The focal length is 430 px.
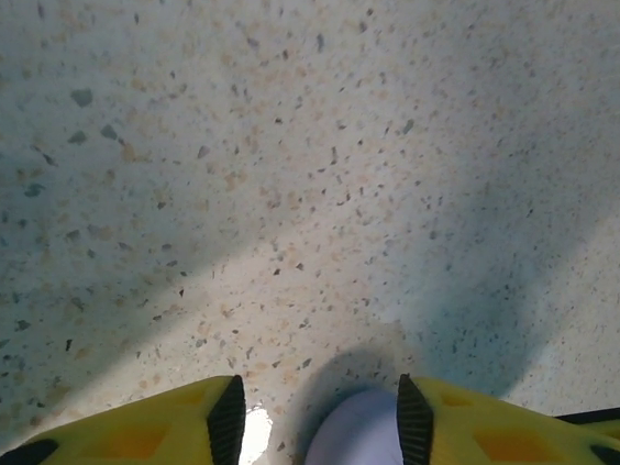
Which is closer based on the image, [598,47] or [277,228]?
[277,228]

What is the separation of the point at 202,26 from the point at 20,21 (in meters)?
0.04

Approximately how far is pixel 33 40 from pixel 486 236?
18.0cm

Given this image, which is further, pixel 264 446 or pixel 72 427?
pixel 264 446

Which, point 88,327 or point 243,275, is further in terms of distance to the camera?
point 243,275

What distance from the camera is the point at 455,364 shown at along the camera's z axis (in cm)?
18.6

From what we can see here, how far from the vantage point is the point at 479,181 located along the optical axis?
190 millimetres

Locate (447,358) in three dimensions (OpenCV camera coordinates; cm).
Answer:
(5.9, 5.4, 18.2)

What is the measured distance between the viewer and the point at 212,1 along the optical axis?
112mm

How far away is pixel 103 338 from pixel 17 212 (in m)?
0.03

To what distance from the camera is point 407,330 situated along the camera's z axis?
165 mm

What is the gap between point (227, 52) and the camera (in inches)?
4.52

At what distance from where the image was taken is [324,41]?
135 mm

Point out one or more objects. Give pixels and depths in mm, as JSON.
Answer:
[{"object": "purple case", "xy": [360, 455], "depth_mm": 127}]

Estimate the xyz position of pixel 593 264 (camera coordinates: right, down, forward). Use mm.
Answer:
(185, 21, 274)

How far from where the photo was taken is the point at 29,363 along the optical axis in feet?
0.30

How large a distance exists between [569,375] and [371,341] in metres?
0.18

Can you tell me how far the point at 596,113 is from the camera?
265 millimetres
